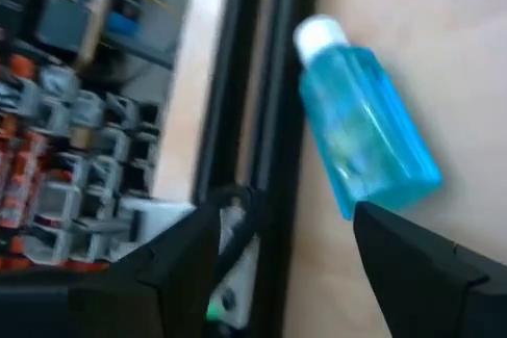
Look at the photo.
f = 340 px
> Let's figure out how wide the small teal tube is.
approx. 3.8 cm
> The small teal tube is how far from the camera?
approx. 12.3 cm
